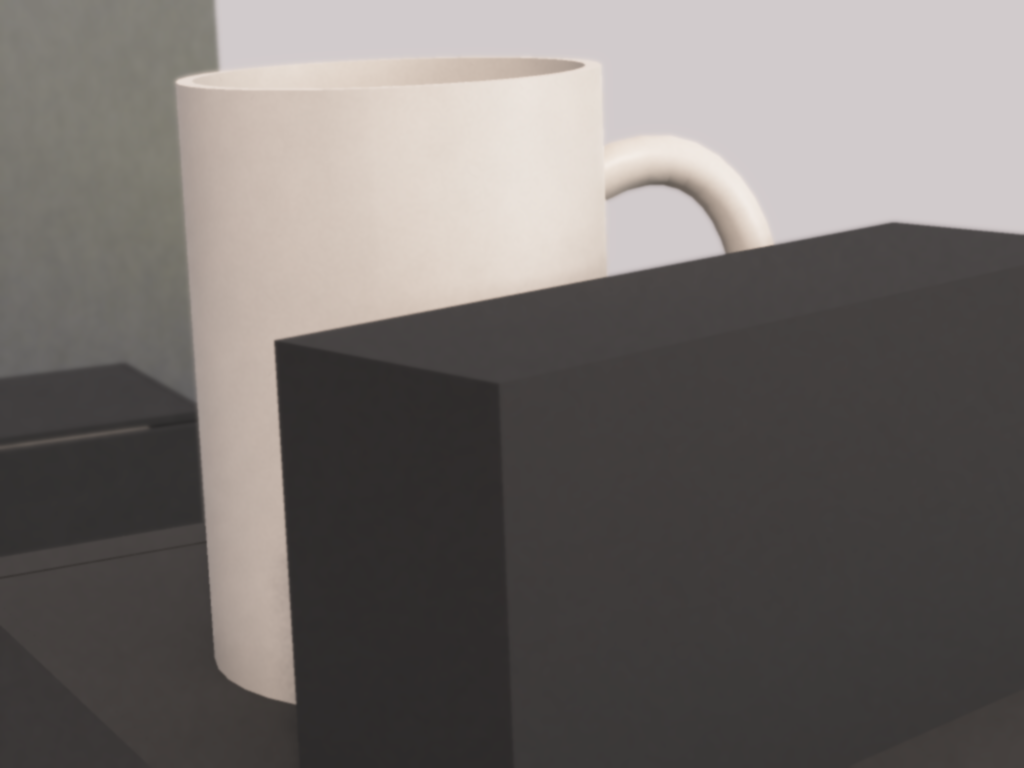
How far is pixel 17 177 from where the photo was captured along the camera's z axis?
4.455 metres

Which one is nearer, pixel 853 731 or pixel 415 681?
pixel 415 681

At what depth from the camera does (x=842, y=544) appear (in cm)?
36.4

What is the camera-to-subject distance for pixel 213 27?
525.4cm

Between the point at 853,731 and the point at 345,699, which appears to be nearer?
the point at 345,699

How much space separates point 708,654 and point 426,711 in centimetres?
4.6

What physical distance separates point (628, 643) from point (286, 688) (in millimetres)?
103

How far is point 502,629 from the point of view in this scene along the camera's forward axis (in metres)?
0.315

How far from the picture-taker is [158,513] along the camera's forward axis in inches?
83.11

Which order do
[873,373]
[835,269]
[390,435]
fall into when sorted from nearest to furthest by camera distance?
[390,435] → [873,373] → [835,269]

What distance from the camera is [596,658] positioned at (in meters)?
0.327

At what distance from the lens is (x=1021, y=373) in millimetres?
393

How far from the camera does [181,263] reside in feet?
16.861

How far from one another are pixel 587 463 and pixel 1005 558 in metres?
0.111

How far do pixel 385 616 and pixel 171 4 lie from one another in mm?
4861

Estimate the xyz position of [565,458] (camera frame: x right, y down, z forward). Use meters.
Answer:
(0.008, 0.011, 0.318)

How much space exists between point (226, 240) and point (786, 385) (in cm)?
11.2

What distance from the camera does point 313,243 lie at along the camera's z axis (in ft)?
1.282

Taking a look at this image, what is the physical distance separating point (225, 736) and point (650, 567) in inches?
4.09

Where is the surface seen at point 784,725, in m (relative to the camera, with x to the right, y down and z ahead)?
(0.045, 0.056, 0.360)

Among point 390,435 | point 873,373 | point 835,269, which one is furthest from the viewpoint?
point 835,269

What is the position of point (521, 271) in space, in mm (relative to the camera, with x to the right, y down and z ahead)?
(2, -20, 398)
